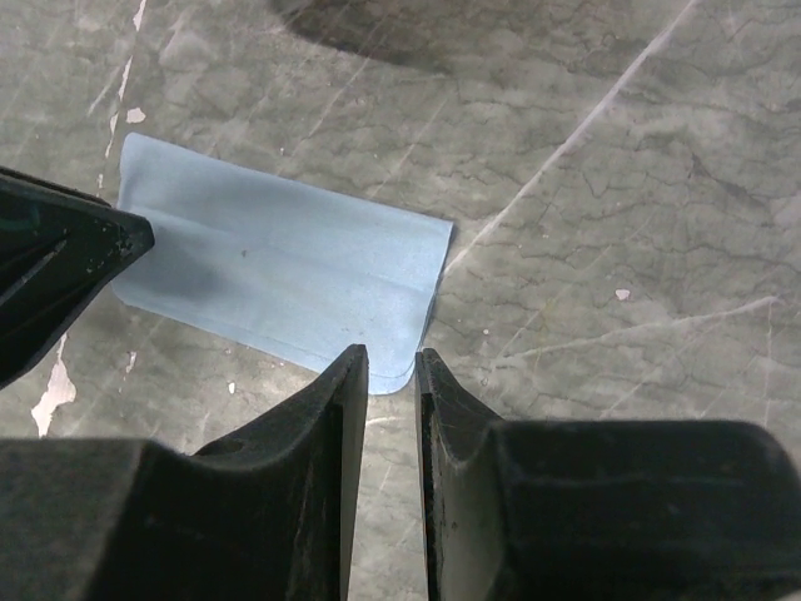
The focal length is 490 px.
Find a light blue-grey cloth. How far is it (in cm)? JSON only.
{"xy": [293, 269], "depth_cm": 19.1}
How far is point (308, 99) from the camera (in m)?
0.185
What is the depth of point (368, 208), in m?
0.183
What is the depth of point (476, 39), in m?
0.171
